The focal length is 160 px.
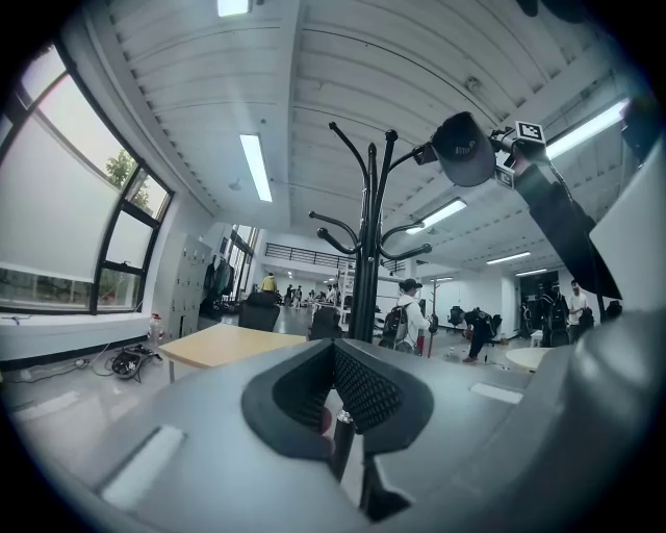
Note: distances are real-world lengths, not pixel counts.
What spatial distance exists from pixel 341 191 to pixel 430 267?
13.130 ft

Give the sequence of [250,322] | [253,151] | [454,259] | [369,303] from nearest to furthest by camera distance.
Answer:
[369,303], [253,151], [250,322], [454,259]

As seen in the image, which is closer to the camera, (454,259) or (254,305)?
(254,305)

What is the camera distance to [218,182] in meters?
2.27

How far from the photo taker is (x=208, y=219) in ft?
9.91

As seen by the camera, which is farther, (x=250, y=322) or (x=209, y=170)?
(x=209, y=170)

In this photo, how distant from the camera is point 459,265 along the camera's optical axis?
403.4 centimetres

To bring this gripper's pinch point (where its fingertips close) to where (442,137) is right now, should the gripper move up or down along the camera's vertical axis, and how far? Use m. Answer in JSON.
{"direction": "up", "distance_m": 0.379}

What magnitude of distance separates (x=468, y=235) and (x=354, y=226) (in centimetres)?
261.7

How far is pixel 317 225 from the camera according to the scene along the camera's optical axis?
3606 mm

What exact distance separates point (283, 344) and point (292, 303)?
12.681ft

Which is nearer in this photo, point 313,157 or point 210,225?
point 313,157

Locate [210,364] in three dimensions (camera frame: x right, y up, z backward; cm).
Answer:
(-69.4, -57.9, -67.5)

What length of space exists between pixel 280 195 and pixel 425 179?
223.4 cm

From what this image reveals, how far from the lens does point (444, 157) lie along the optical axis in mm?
305

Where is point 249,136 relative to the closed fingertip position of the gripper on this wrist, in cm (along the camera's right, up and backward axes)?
(-75.9, 122.2, -98.6)

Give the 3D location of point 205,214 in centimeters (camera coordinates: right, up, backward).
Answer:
(-281.8, 111.1, -286.5)

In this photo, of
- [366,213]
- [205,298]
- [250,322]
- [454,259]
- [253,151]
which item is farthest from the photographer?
[454,259]

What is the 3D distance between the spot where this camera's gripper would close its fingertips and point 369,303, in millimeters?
226

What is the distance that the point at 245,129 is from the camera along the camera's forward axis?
130.7 centimetres

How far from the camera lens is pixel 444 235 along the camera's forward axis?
3.04 metres

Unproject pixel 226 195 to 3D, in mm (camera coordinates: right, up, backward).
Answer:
(-2112, 1396, -2652)

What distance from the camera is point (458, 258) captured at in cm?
413.0

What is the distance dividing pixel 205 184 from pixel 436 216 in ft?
13.05

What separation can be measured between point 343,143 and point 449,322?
6.40 meters

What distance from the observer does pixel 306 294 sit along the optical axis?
16.962 feet

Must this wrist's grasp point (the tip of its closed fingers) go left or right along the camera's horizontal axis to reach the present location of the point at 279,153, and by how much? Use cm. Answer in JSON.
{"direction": "left", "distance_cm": 60.2}
